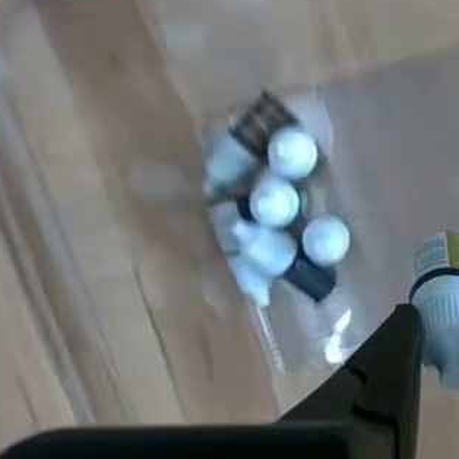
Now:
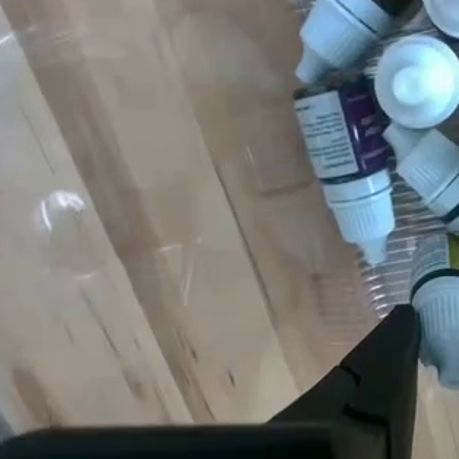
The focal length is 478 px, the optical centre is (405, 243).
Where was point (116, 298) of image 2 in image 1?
[43, 380]
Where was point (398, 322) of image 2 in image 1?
on the gripper
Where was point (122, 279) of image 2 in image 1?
[50, 364]
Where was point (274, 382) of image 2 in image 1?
hidden
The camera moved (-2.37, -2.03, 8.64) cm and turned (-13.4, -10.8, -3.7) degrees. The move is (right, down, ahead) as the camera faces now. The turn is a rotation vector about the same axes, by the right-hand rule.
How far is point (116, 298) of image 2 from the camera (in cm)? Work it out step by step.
Same point in image 1: (43, 380)
Lens distortion: too large to triangulate
Estimated depth: about 16.1 cm
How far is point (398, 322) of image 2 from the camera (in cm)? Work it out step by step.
Same point in image 1: it moves with the camera, so can't triangulate
Estimated depth: about 9.5 cm
